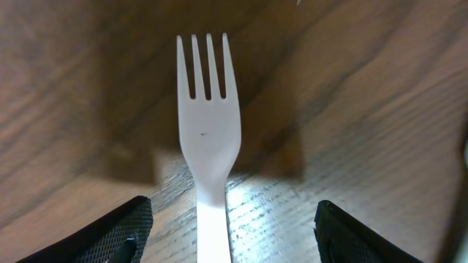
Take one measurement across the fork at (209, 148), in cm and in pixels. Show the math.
Actual size ≈ 2.4 cm
Opposite edges: (182, 150), (239, 147)
Size in pixels = √((239 - 182)² + (150 - 147)²) = 57 px
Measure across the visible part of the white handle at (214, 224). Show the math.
Actual size ≈ 1.3 cm
Opposite edges: (197, 225), (226, 224)
Size in pixels = √((226 - 197)² + (225 - 224)²) = 29 px
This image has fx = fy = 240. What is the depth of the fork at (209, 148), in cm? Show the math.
Depth = focal length × actual size / size in pixels = 240 × 2.4 / 57 = 10.1 cm
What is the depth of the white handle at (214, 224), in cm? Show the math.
Depth = focal length × actual size / size in pixels = 240 × 1.3 / 29 = 10.8 cm
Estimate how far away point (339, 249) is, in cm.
7.6
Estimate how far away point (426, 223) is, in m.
0.11
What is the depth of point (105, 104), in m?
0.10
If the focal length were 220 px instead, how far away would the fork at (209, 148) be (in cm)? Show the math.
Depth = focal length × actual size / size in pixels = 220 × 2.4 / 57 = 9.3 cm
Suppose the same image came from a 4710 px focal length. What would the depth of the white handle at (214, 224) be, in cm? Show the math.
Depth = focal length × actual size / size in pixels = 4710 × 1.3 / 29 = 211.1 cm
